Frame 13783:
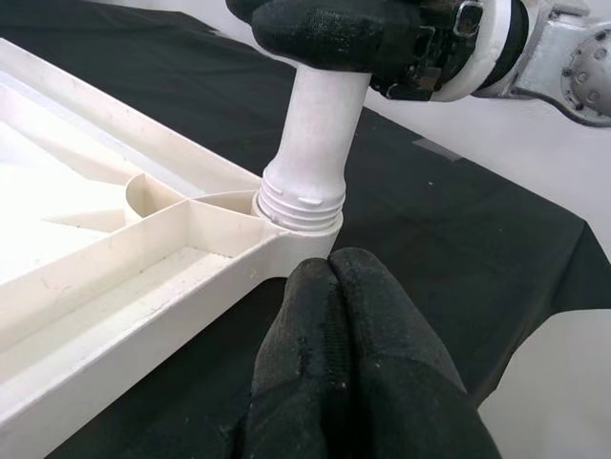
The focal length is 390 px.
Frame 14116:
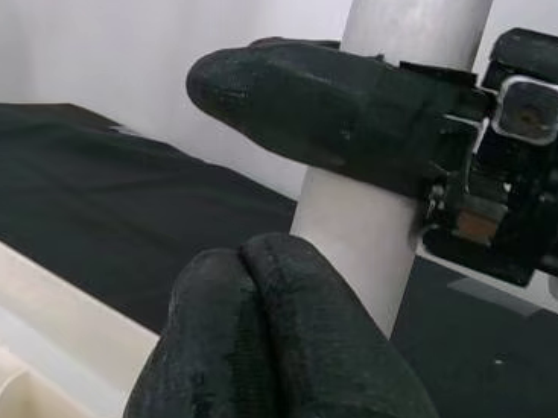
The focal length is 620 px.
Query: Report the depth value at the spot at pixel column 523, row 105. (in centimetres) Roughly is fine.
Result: Around 15 cm
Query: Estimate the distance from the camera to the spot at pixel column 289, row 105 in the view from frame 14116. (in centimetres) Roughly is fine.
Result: Around 16 cm
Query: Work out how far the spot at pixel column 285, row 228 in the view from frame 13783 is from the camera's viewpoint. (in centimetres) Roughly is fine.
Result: Around 23 cm
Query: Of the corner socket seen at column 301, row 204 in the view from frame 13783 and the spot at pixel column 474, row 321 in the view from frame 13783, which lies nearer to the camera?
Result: The corner socket seen at column 301, row 204 in the view from frame 13783
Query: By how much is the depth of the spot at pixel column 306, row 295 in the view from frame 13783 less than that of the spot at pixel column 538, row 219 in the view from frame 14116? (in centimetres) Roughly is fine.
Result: 7 cm
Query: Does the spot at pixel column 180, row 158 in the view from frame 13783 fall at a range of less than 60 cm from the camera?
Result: Yep
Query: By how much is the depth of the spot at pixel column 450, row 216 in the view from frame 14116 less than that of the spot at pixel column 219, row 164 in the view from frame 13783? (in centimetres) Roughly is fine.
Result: 11 cm
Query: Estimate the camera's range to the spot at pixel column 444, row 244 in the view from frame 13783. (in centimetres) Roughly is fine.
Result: Around 34 cm
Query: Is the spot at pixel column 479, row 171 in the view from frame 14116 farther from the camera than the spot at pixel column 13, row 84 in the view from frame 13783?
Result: Nope
